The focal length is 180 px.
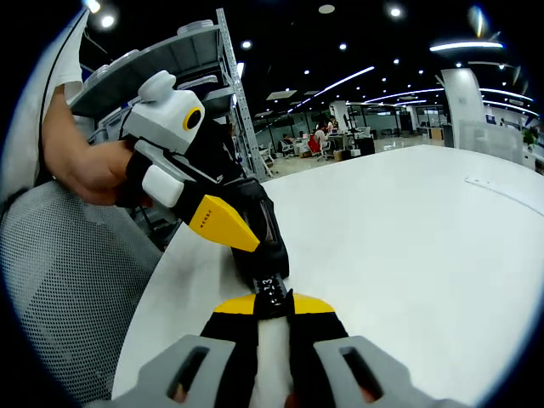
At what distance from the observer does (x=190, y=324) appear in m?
0.116

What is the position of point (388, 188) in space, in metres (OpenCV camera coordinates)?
(0.204, -0.039, 0.274)

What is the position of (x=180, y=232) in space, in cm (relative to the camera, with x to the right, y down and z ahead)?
(-19.1, 4.5, 32.7)

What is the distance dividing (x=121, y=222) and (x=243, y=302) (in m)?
0.246

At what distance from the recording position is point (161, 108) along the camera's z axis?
4.71 inches

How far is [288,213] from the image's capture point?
284 millimetres

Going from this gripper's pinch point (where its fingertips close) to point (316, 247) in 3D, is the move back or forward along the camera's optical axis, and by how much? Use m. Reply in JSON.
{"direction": "forward", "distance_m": 0.056}

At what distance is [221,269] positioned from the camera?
0.185 meters

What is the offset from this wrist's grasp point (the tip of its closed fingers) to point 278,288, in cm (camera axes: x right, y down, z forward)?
(-0.1, -0.3, 0.0)

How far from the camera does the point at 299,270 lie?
6.14 inches

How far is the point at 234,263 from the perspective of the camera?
190mm

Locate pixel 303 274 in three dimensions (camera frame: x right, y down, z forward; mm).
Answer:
(25, 57, 149)

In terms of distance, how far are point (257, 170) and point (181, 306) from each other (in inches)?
34.99

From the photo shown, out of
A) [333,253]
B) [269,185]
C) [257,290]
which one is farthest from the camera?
[269,185]

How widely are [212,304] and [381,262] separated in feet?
0.502

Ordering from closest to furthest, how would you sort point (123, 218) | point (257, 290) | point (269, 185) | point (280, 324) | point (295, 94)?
point (280, 324)
point (257, 290)
point (123, 218)
point (269, 185)
point (295, 94)

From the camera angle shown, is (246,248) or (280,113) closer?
(246,248)

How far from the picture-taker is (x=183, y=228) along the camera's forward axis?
13.59 inches

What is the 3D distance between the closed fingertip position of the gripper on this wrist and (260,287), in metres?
0.016

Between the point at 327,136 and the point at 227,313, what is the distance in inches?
201.71

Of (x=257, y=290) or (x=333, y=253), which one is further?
(x=333, y=253)

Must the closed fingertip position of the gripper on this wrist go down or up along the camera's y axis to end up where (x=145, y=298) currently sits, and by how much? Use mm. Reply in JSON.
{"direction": "down", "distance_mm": 41}

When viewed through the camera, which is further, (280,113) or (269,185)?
(280,113)

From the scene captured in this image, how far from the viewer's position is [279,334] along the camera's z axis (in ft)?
0.323

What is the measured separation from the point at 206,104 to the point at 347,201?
3.205 ft

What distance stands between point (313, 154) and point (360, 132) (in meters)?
1.594

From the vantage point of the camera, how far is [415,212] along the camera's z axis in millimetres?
181
